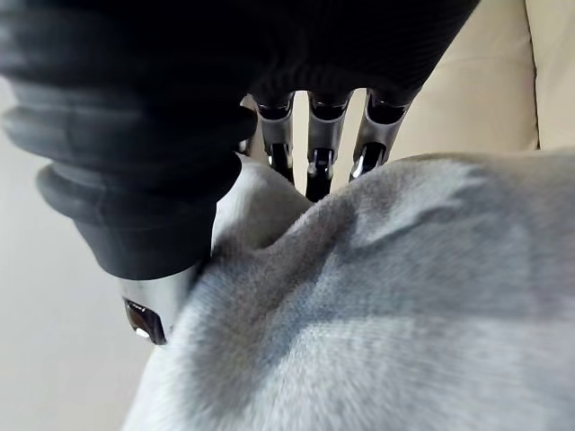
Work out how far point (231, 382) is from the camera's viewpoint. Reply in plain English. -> It's about 6.9 centimeters away.
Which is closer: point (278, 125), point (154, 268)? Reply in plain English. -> The nearer one is point (154, 268).
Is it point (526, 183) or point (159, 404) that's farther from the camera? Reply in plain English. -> That's point (526, 183).
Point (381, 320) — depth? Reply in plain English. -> Roughly 6.5 centimeters.
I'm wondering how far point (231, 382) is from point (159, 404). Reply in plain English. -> roughly 2.0 centimeters
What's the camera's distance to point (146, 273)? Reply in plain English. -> Approximately 7.1 centimeters.
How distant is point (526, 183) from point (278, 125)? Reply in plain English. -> 10.2 centimeters or so.
